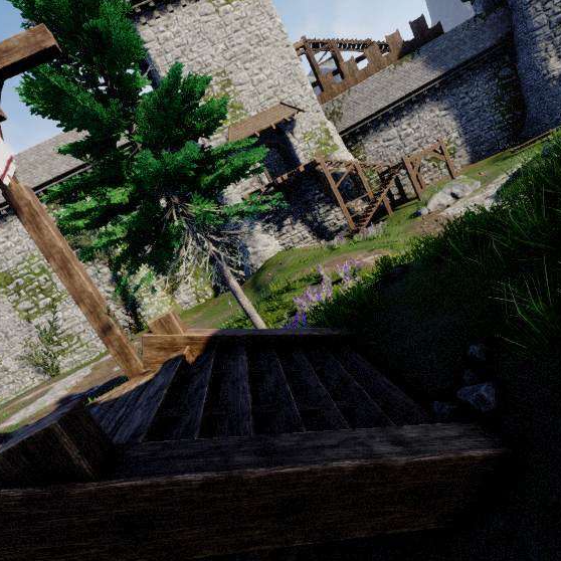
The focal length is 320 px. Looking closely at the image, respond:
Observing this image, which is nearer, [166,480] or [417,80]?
[166,480]

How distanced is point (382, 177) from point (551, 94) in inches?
519

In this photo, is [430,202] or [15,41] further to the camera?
[430,202]

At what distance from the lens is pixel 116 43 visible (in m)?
6.98

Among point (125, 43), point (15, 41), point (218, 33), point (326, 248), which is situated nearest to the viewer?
point (15, 41)

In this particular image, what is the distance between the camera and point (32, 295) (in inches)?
1035

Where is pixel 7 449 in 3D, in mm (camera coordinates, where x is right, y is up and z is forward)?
(-1389, -866, 1676)

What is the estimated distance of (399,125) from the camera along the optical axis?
27.1 m

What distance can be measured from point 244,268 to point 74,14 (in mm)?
19691

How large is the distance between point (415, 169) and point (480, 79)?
447 inches

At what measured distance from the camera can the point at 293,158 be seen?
2577 centimetres

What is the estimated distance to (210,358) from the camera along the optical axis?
4209mm

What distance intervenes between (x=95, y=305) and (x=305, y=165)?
67.9 ft

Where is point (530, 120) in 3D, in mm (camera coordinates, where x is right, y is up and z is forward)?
(19837, 12683, 25056)

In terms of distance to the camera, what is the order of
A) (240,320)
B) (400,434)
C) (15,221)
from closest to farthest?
(400,434) < (240,320) < (15,221)

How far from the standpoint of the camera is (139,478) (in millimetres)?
1754

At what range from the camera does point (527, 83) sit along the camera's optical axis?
24.2 metres

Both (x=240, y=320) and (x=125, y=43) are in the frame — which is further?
(x=240, y=320)

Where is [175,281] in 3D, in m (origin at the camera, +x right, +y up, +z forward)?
(-8.83, -0.07, 27.61)

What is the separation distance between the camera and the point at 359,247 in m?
15.6

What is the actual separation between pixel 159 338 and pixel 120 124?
5795mm

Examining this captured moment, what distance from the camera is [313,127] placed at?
81.9ft

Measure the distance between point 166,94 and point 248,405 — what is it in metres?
6.74
